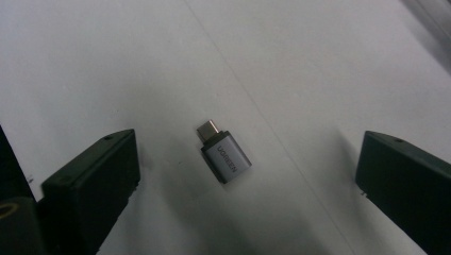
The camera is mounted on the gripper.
How far off is the small dark adapter from whoever took this picture? Roughly is fine.

0.10 metres.

The small dark adapter length? Roughly is fine.

0.03 metres.

